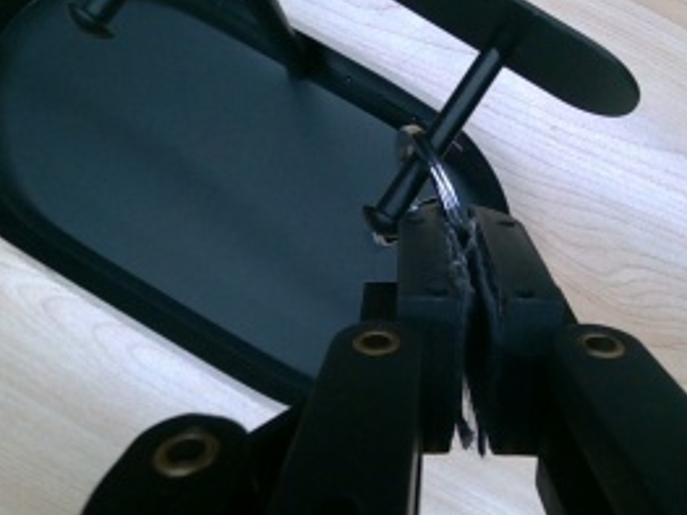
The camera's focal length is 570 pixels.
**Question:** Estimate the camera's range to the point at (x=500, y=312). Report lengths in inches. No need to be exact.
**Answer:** 3 inches.

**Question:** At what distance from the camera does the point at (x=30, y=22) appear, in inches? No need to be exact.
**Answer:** 12 inches.

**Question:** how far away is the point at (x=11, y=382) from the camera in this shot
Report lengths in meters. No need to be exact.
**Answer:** 0.31 meters.

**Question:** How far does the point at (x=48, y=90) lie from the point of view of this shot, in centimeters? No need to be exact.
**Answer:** 31 centimeters.

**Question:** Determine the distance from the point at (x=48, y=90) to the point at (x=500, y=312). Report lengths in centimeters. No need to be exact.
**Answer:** 31 centimeters.

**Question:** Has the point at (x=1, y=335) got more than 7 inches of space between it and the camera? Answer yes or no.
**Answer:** Yes.

